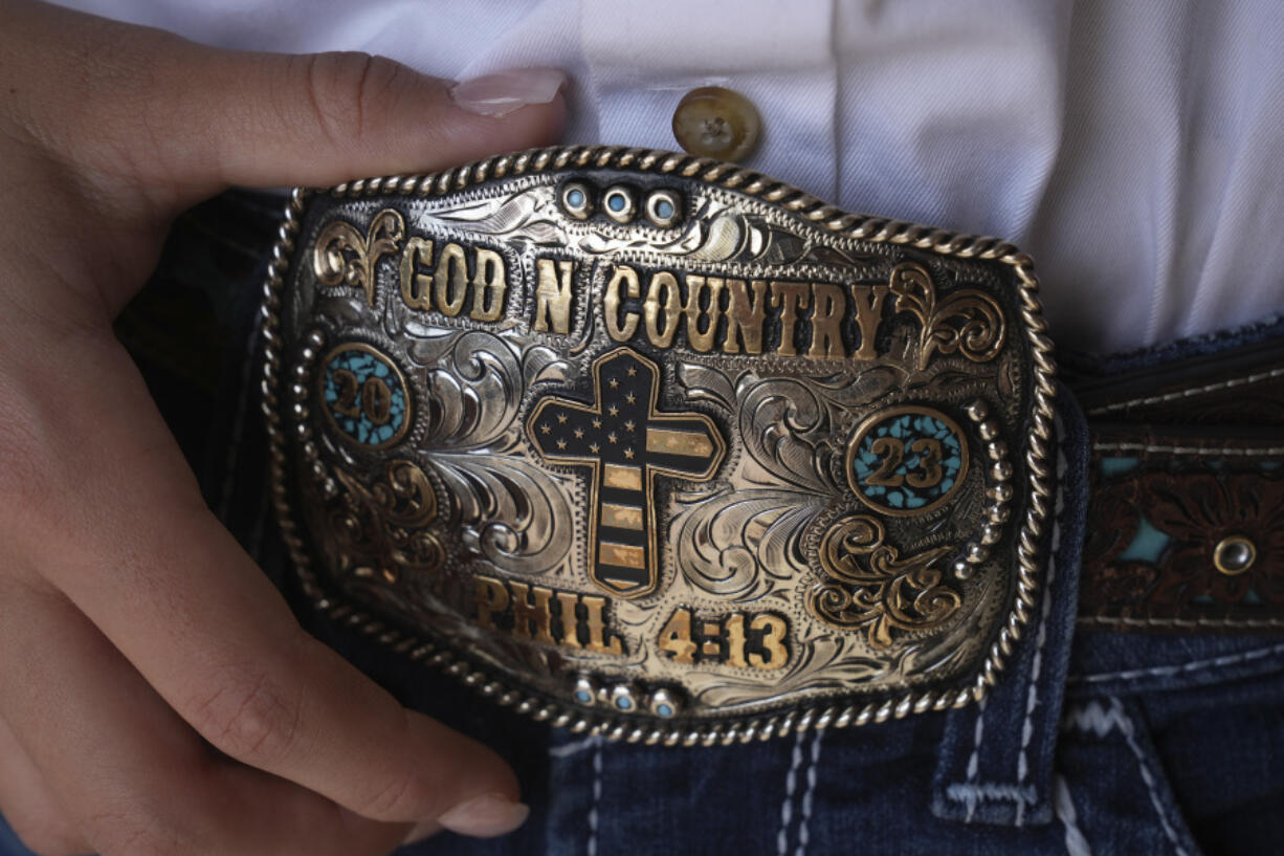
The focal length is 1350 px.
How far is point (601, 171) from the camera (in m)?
0.171
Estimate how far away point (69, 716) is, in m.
0.184
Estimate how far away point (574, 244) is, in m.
0.173
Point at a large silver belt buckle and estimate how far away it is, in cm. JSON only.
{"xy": [663, 442], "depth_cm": 17.6}
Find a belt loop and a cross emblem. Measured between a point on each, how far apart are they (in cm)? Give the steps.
Belt loop: at (1033, 679), depth ≈ 18.7 cm
Cross emblem: at (624, 462), depth ≈ 17.9 cm
Offset across the image ≈ 6.4 cm
Depth offset = 18.7 - 17.9 = 0.8 cm
Total distance = sqrt(offset across the image^2 + depth offset^2) = sqrt(6.4^2 + 0.8^2) = 6.4 cm
